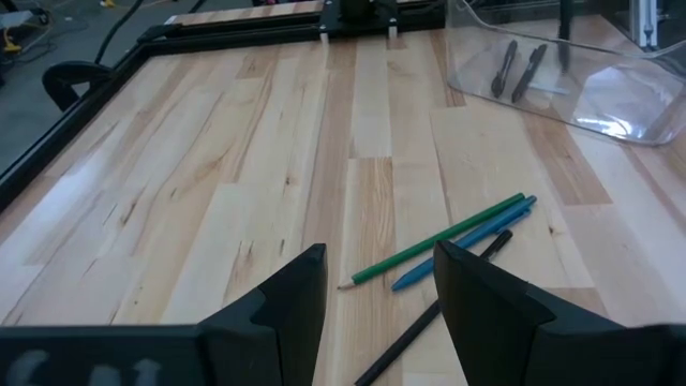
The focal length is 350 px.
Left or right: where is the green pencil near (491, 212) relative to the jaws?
right
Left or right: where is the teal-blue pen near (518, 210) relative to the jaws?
right
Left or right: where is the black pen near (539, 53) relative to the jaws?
right
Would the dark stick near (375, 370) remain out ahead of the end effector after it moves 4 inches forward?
no
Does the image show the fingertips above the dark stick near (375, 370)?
yes
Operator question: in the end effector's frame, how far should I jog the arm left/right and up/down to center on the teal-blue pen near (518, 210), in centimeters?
13.0 centimeters right, then 5.2 centimeters down
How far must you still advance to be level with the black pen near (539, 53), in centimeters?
26.0 centimeters
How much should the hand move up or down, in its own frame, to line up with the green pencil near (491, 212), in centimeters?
5.5 centimeters down
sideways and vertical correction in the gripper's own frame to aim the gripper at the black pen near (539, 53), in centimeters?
17.3 centimeters right, then 7.2 centimeters up
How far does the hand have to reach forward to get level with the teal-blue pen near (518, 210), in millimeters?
165 millimeters
